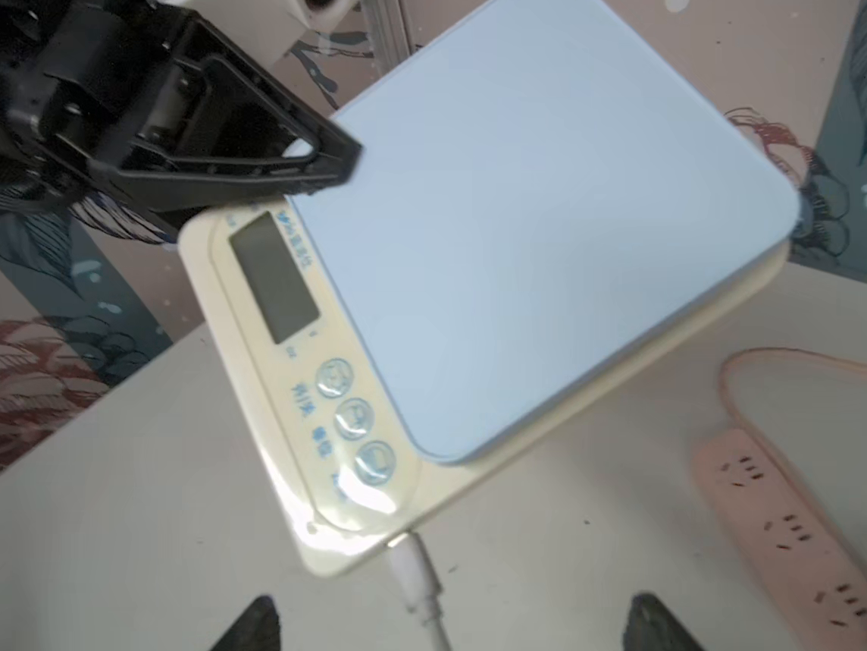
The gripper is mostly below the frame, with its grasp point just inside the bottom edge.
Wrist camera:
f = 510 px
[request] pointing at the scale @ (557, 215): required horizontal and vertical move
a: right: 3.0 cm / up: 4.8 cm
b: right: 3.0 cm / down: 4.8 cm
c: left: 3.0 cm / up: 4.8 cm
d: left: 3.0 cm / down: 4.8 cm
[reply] a: right: 3.0 cm / up: 4.8 cm
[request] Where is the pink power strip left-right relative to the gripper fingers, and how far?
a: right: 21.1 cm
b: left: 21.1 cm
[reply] a: right: 21.1 cm
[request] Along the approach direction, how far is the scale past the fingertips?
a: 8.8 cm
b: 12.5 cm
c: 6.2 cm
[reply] a: 8.8 cm
